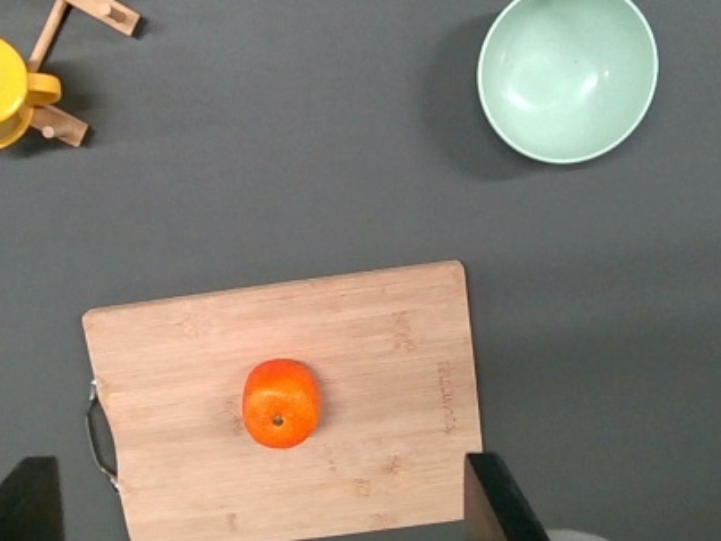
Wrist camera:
the orange fingertip range: 39.4 centimetres
the cutting board @ (x=381, y=336) lateral displacement from the fingertips: right by 7.2 centimetres
the cutting board @ (x=381, y=336) approach depth from fingertips: 42.9 centimetres
